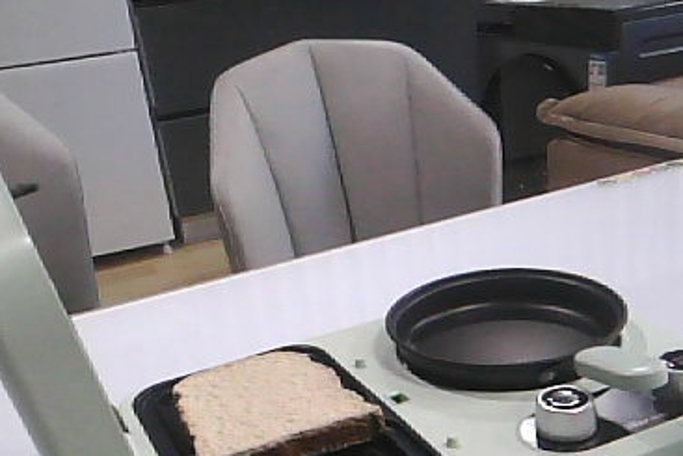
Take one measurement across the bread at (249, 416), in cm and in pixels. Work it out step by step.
Physical size ~ 9.5 cm
Endpoints: (192, 435), (345, 387)
Apparent size = sqrt((345 - 192)**2 + (435 - 387)**2) = 160 px
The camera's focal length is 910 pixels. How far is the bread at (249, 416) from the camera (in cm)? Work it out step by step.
Distance from the camera = focal length * physical size / apparent size = 910 * 9.5 / 160 = 54.0 cm
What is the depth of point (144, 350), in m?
0.82
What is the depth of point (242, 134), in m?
1.40
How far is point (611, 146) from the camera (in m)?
1.90
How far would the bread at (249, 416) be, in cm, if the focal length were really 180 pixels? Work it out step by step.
Distance from the camera = focal length * physical size / apparent size = 180 * 9.5 / 160 = 10.7 cm
